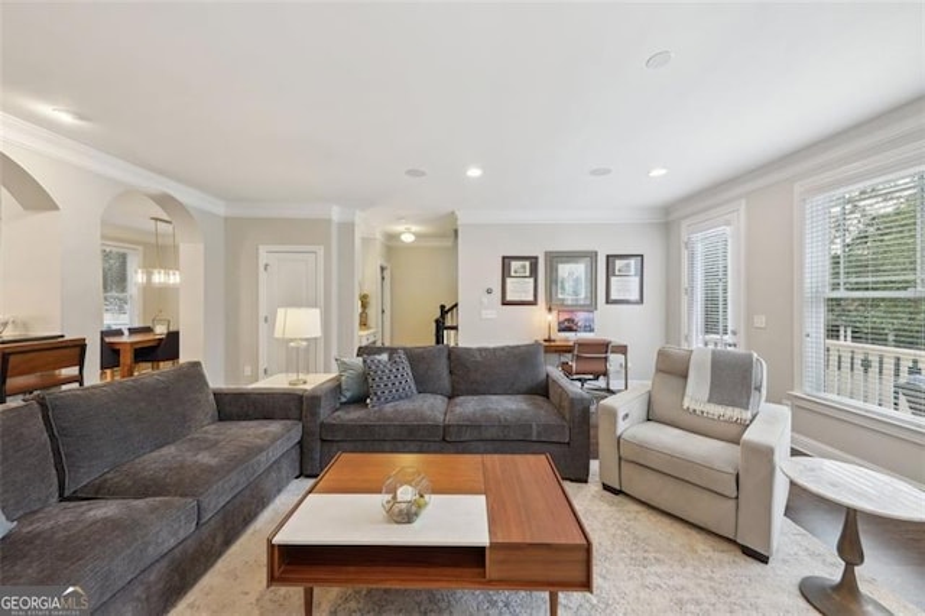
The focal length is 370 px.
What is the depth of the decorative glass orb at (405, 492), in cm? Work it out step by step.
Endpoints: (405, 467), (405, 524)
Physical span ≈ 23.0 cm
Apparent span = 524 - 467 = 57 px
Depth = focal length * physical span / apparent span = 370 * 23.0 / 57 = 149.3 cm
